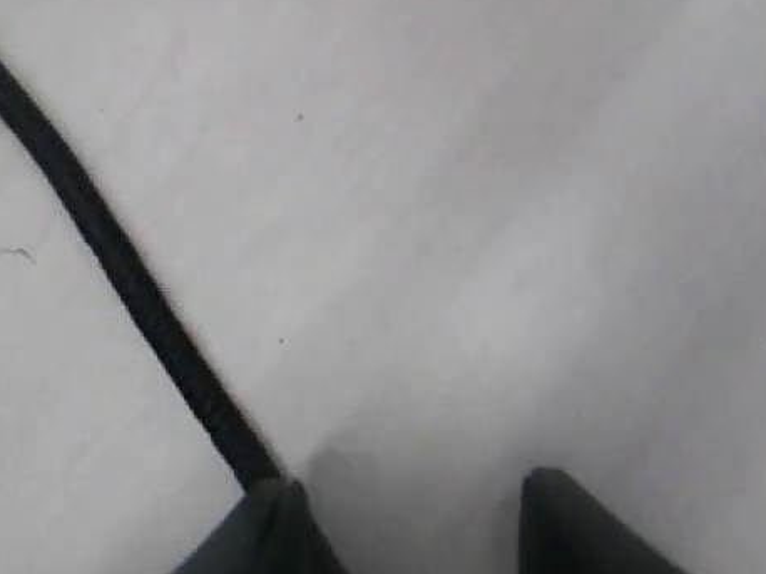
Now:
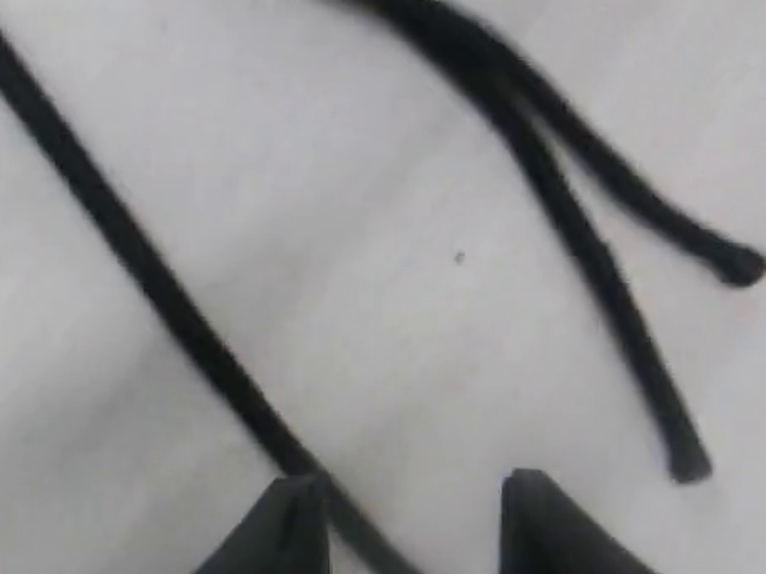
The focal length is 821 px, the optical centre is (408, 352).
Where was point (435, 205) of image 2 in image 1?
hidden
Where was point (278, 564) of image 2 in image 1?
on the gripper
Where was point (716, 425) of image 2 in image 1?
out of view
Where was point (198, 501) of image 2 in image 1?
out of view
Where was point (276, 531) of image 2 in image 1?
on the gripper
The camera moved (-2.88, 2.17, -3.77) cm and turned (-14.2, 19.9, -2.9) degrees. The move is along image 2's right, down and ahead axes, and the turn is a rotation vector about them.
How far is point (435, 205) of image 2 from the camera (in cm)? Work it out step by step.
Same point in image 1: hidden, so can't triangulate
Depth ≈ 17.5 cm
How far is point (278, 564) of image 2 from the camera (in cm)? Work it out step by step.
Same point in image 1: it moves with the camera, so can't triangulate
Depth ≈ 8.9 cm
